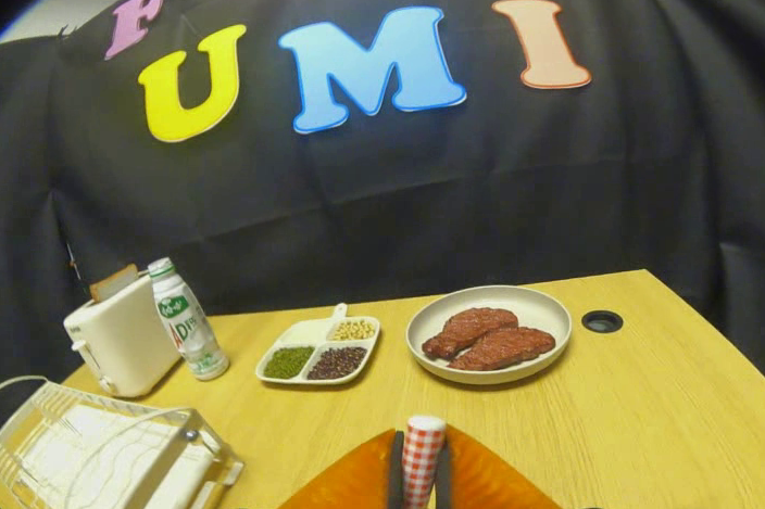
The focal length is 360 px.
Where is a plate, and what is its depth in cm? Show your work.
Location: (536, 307)
Edges: (406, 334), (569, 334)
Apparent span = 569 − 406 = 163 px
True span ≈ 20.3 cm
Depth = focal length × true span ÷ apparent span = 360 × 20.3 ÷ 163 = 44.8 cm
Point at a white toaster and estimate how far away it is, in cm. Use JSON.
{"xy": [125, 361], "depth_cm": 36.0}
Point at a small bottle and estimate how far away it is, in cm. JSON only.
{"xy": [178, 307], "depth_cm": 38.4}
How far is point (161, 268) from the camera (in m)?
0.37
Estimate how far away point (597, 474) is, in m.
0.22
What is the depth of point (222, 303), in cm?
73.7
